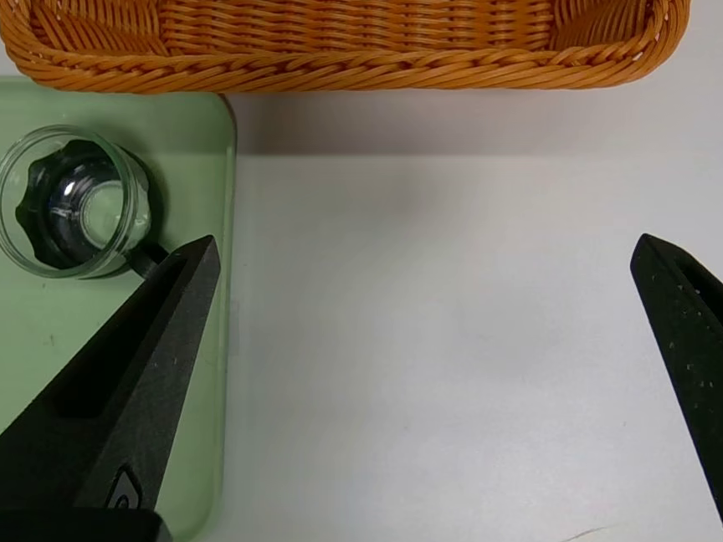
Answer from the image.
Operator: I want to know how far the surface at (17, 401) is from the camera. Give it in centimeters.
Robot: Roughly 32.2 cm from the viewpoint.
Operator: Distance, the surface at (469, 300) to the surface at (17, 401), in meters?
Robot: ~0.270 m
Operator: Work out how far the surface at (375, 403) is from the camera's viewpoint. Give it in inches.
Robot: The camera is 11.9 in from the surface at (375, 403).
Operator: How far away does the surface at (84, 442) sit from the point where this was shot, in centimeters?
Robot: 7.3 cm from the camera.
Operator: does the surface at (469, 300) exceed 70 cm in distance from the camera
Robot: no
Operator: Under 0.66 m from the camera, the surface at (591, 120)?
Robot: yes
